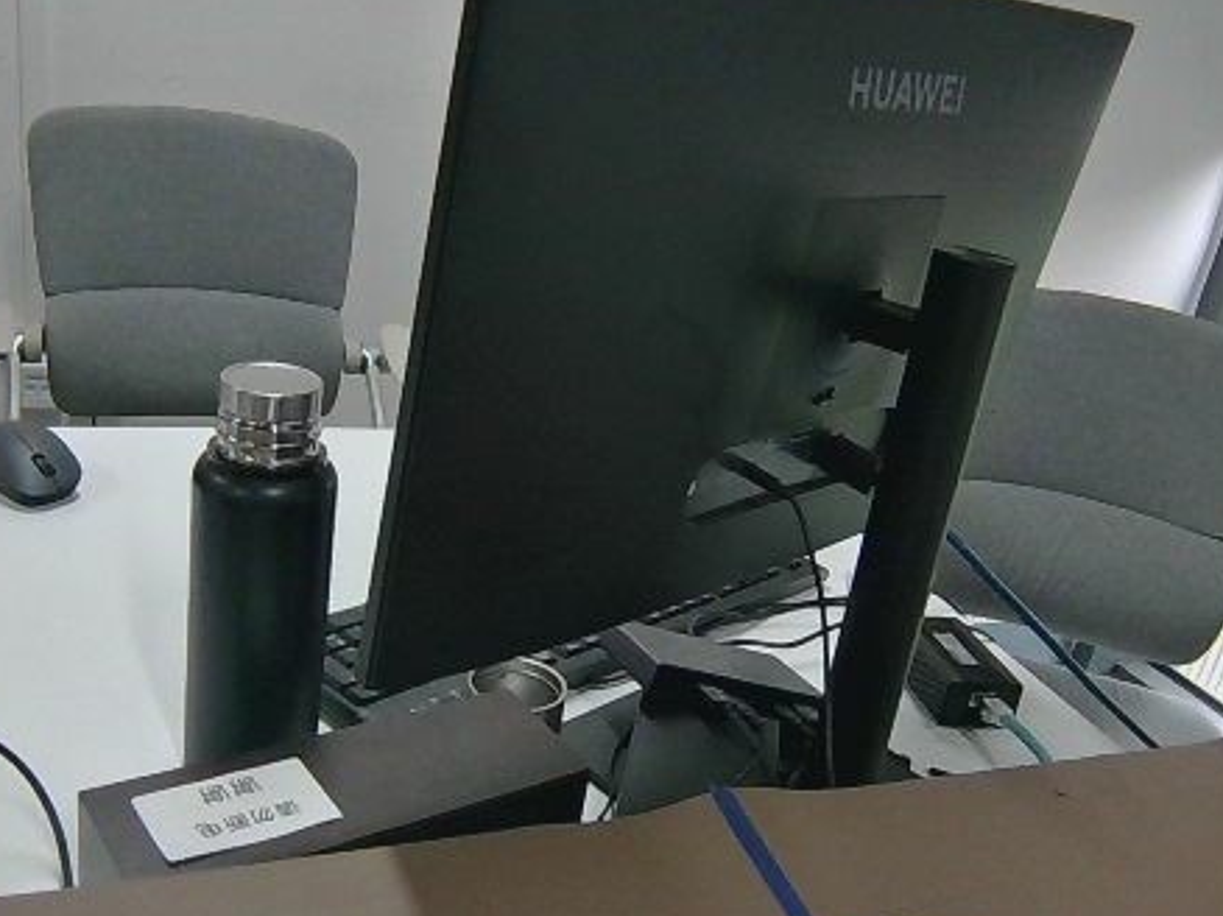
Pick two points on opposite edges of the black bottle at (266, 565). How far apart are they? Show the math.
Physical span ≈ 6.6 cm
Edge pixels: (191, 561), (328, 569)
Span in the image = sqrt((328 - 191)^2 + (569 - 561)^2) = 137 px
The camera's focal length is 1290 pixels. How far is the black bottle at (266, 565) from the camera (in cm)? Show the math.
Depth = focal length * physical span / span in the image = 1290 * 6.6 / 137 = 62.1 cm
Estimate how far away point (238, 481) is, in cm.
61.7
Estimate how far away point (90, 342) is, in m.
1.770
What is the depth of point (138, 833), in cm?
55.3
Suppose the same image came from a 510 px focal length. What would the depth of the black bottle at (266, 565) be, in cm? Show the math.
Depth = focal length * physical span / span in the image = 510 * 6.6 / 137 = 24.6 cm
